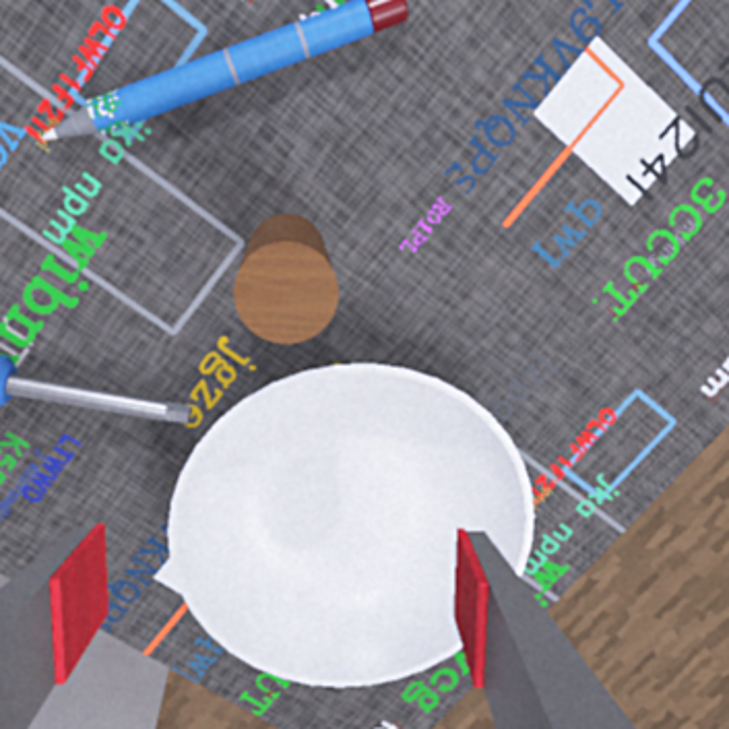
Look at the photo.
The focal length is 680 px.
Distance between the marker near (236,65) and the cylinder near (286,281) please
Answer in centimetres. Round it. Looks like 9 cm.
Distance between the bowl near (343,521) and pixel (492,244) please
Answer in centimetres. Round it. Looks like 14 cm.
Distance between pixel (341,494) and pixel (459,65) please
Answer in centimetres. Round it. Looks like 18 cm.
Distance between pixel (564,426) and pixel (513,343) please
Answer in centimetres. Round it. Looks like 5 cm.
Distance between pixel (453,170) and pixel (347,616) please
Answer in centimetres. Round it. Looks like 20 cm.
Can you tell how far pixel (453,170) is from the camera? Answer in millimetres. Close to 269 mm.
